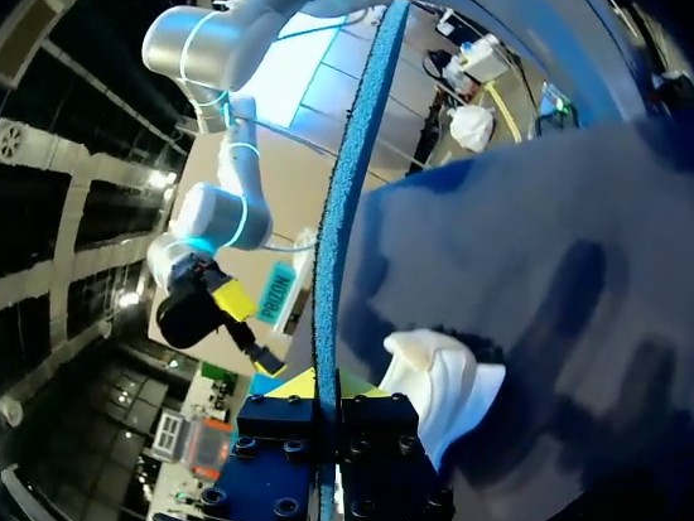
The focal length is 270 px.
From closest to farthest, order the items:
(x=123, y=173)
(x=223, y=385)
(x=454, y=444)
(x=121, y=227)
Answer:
(x=454, y=444) → (x=123, y=173) → (x=121, y=227) → (x=223, y=385)

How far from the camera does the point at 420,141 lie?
7.456 feet

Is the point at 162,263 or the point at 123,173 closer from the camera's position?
the point at 162,263

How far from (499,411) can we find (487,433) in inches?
0.98

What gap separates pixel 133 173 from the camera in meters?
4.146

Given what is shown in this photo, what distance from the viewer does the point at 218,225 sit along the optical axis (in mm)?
410

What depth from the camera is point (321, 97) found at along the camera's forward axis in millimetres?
1951

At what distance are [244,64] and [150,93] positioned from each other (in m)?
5.734

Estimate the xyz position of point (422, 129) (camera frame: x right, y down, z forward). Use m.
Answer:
(0.738, -1.260, 2.282)

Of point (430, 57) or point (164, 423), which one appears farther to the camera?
point (164, 423)

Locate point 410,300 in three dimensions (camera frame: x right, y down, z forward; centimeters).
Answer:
(10.6, 6.6, 42.9)

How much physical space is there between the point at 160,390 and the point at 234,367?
5484mm

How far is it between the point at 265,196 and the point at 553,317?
2.129m

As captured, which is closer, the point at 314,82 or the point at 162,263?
the point at 162,263

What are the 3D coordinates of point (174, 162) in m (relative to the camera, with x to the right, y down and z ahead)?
(-4.499, -2.662, 5.644)

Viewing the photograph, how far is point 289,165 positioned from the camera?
201.3 centimetres

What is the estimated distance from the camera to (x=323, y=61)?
1.870 meters

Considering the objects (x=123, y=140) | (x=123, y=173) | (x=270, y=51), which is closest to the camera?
(x=270, y=51)

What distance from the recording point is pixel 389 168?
7.282ft

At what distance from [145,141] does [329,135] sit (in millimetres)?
5011

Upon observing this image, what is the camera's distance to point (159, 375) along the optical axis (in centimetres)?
558.3

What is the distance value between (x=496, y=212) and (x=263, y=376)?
70.8 cm

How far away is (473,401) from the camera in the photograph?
0.681 ft
